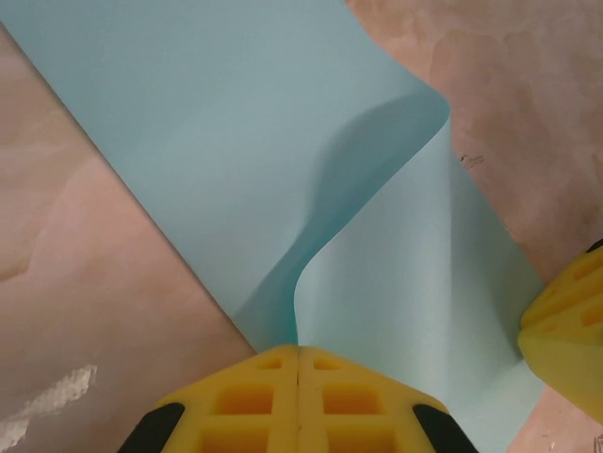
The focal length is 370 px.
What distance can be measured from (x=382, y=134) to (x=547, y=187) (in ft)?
0.252

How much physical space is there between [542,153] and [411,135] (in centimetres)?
6.4

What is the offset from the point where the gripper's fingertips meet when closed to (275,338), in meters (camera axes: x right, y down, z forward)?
(-0.006, -0.005, 0.005)

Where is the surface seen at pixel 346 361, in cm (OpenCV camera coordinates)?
(1.1, 2.9, 8.1)

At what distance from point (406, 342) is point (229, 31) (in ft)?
0.351

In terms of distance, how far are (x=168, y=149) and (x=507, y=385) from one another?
0.420ft

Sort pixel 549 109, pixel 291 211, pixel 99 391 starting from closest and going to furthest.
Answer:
1. pixel 99 391
2. pixel 291 211
3. pixel 549 109

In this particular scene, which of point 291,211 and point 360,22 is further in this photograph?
point 360,22

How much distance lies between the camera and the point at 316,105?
4.61 inches

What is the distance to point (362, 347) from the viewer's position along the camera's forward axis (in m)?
0.105

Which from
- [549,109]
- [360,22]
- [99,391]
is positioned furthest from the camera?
[549,109]

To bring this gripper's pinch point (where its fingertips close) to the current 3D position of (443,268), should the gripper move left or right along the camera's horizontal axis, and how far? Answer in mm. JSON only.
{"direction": "right", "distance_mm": 46}

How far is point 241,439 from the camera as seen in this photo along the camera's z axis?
2.34 inches

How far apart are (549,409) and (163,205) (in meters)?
0.143

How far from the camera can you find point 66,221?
8.8 cm

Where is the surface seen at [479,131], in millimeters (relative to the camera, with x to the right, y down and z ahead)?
(70, -37, 139)

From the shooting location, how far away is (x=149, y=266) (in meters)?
0.092

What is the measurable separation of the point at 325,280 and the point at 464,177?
6.7cm

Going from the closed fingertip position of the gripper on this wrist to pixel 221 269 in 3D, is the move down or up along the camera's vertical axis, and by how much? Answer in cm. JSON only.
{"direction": "up", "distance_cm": 2.4}

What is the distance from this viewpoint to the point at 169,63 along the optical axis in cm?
10.3

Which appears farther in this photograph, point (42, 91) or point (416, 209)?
point (416, 209)

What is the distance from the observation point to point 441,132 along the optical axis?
130mm

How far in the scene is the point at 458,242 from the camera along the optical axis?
12.4cm

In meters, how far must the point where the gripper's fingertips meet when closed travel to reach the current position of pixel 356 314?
0.023

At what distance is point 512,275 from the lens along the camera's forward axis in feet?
0.426

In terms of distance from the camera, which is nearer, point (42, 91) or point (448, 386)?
point (42, 91)

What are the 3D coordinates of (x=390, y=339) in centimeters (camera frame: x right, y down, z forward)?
(2.8, 3.2, 10.8)
